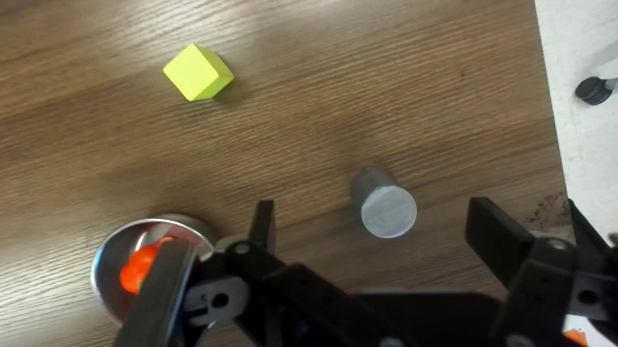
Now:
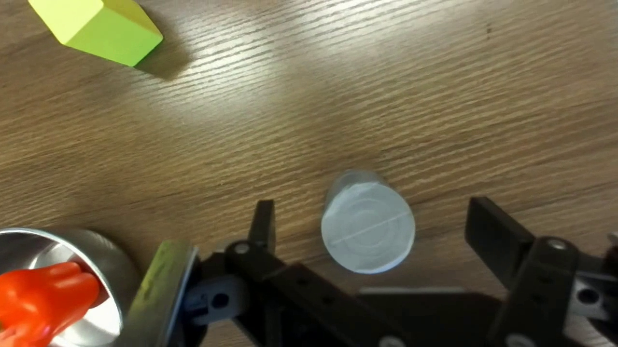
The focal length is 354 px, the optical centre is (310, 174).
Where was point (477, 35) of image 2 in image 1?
[454, 77]
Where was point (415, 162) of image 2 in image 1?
[411, 162]
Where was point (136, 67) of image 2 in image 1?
[212, 98]
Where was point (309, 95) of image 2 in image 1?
[340, 118]
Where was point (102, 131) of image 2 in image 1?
[188, 144]
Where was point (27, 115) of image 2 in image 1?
[128, 133]
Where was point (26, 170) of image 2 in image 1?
[129, 173]
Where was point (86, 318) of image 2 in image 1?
hidden
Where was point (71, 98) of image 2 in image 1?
[163, 120]
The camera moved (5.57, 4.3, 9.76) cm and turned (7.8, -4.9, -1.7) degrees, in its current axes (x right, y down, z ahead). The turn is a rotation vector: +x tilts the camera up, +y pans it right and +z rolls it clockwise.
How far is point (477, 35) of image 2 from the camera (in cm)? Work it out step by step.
Same point in image 1: (454, 77)
Lens distortion: small
With the camera's turn undone = (454, 77) rotated by (-7.8, 4.9, 1.7) degrees = (488, 129)
Disparity in y = 129 - 35 = 94 px
Pixels from centre = 129 - 174 = -45 px
Depth = (focal length · move down - pixels from centre · move ahead) / disparity = (354 · 4.3 - (-45) · 9.76) / 94 = (1522.2 - (-439.2)) / 94 = 1961.4 / 94 = 20.9 cm
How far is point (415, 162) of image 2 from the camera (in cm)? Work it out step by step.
Same point in image 1: (411, 162)
Lens distortion: small
With the camera's turn undone = (411, 162) rotated by (-7.8, 4.9, 1.7) degrees = (445, 214)
Disparity in y = 214 - 162 = 52 px
Pixels from centre = 214 - 174 = 40 px
Depth = (focal length · move down - pixels from centre · move ahead) / disparity = (354 · 4.3 - 40 · 9.76) / 52 = (1522.2 - 390.4) / 52 = 1131.8 / 52 = 21.8 cm
